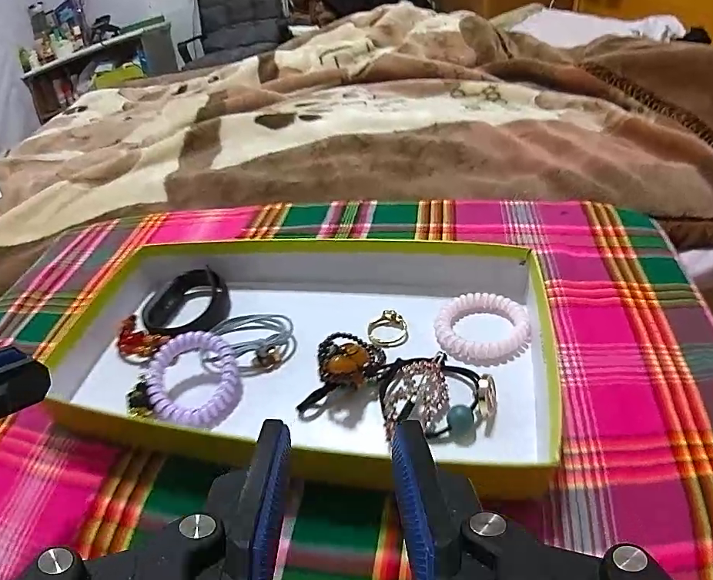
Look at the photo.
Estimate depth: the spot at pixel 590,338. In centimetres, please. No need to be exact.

Around 26 centimetres.

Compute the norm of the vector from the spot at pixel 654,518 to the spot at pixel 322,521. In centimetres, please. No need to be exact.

Around 15 centimetres.

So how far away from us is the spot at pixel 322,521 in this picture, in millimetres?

Around 188 millimetres.

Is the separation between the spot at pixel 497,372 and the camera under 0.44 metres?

Yes.

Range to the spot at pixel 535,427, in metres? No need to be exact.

Around 0.21 metres.

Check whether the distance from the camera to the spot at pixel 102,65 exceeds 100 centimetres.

Yes.

